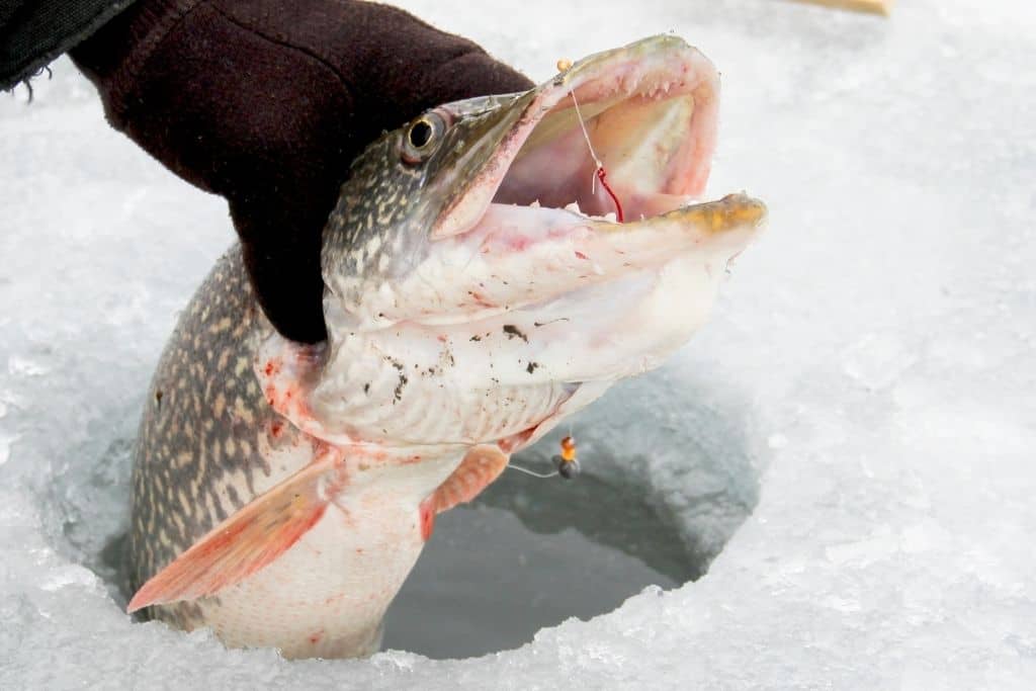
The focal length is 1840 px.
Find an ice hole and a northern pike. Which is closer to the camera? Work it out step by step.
Ice hole: pixel (519, 523), depth ≈ 75.6 cm
Northern pike: pixel (429, 347), depth ≈ 51.1 cm
Comparison: 51.1 < 75.6
Answer: northern pike
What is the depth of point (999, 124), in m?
0.822
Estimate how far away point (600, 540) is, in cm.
74.4
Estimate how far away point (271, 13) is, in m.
0.524
